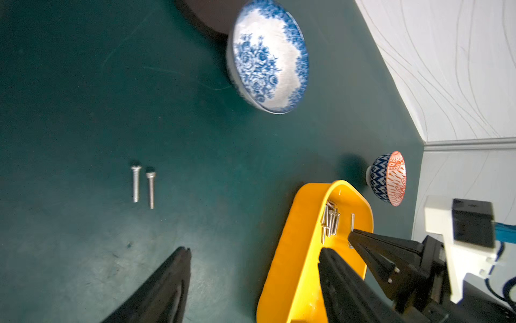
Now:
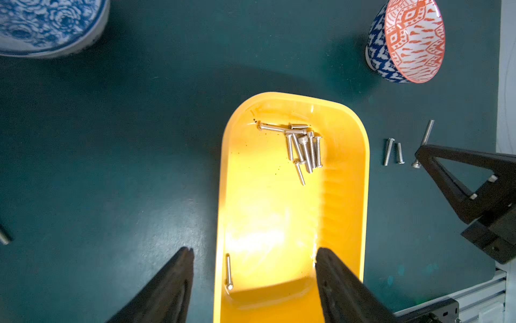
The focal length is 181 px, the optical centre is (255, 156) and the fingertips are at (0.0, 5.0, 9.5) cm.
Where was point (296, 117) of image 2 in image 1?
[334, 197]
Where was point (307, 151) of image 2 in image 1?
[331, 221]
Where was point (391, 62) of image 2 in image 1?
[385, 188]
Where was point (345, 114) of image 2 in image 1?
[367, 208]
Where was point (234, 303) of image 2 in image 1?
out of view
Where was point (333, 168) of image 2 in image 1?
[342, 238]
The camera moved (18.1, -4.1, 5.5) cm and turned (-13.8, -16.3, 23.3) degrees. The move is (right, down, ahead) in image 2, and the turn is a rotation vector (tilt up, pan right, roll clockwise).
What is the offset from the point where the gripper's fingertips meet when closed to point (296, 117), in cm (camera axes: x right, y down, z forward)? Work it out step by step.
Match in image 1: (334, 197)
Lens distortion: small
Without the rotation = (334, 197) rotated by (13.8, 16.3, -23.3) degrees = (408, 104)
Parallax in x = 408 - 296 = 112 px
Pixels from centre = 408 - 255 = 153 px
Depth = (focal length × move right - pixels from centre × move ahead) / parallax = (181 × 18.1 - 153 × 5.5) / 112 = (3276.1 - 841.5) / 112 = 2434.6 / 112 = 21.7 cm
Right of the camera ≈ 4.9 cm
Down from the camera ≈ -4.5 cm
From the fingertips = (right, down, depth) - fingertips = (4.9, -4.5, 21.7) - (0.0, 5.0, 9.5) = (4.9, -9.5, 12.2) cm
Would closing now pinch that exact spot? no
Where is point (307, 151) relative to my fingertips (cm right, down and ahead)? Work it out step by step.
Match in image 1: (331, 221)
Lens distortion: small
Without the rotation = (331, 221) rotated by (13.8, 16.3, -23.3) degrees = (411, 132)
Parallax in x = 411 - 307 = 104 px
Pixels from centre = 411 - 255 = 156 px
Depth = (focal length × move right - pixels from centre × move ahead) / parallax = (181 × 18.1 - 156 × 5.5) / 104 = (3276.1 - 858) / 104 = 2418.1 / 104 = 23.3 cm
Right of the camera = (x - centre x) × depth / focal length = (307 - 255) × 23.3 / 181 = 6.7 cm
Down from the camera = (y - centre y) × depth / focal length = (151 - 156) × 23.3 / 181 = -0.6 cm
From the fingertips = (right, down, depth) - fingertips = (6.7, -0.6, 23.3) - (0.0, 5.0, 9.5) = (6.7, -5.6, 13.8) cm
Would closing now pinch that exact spot? no
